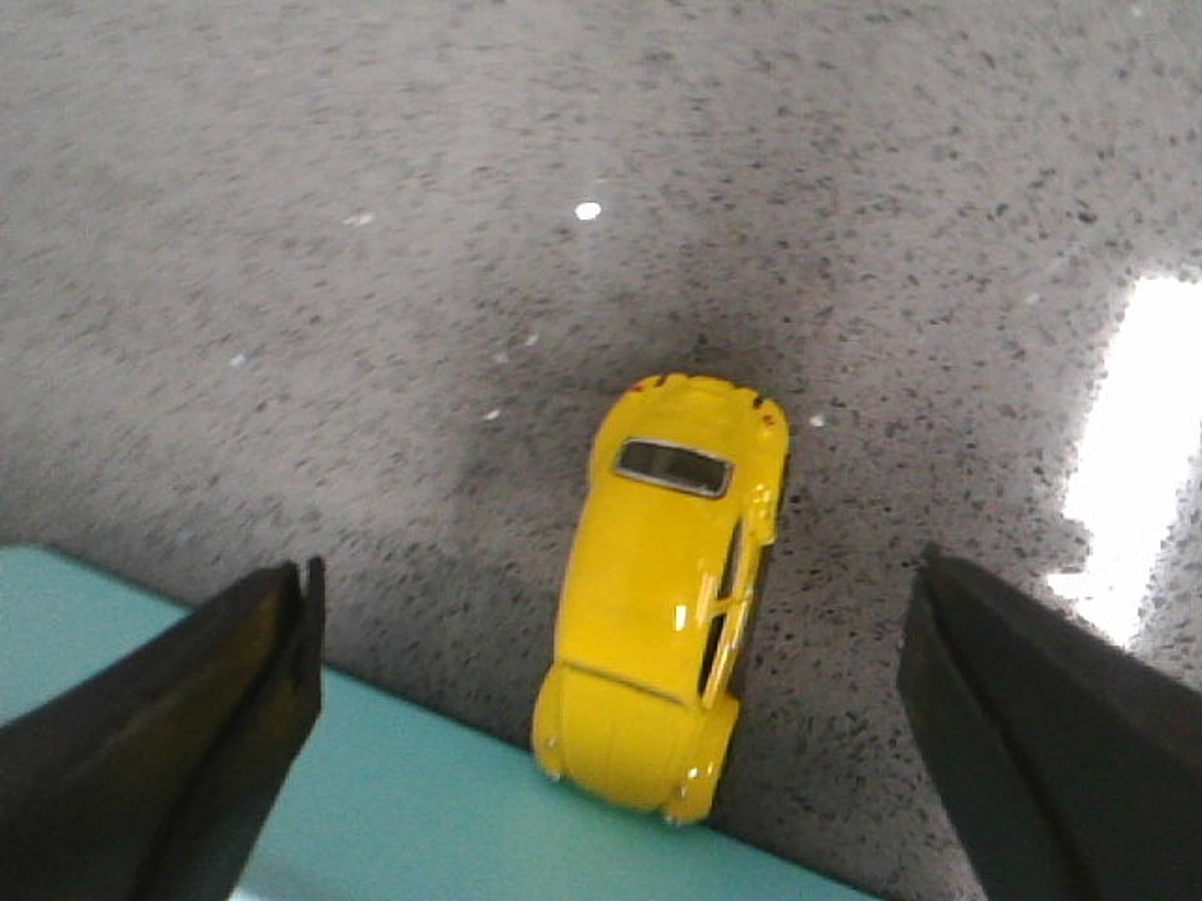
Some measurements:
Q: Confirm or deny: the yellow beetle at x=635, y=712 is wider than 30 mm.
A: yep
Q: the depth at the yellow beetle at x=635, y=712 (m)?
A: 0.207 m
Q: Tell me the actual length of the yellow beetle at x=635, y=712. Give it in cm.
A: 10.2 cm
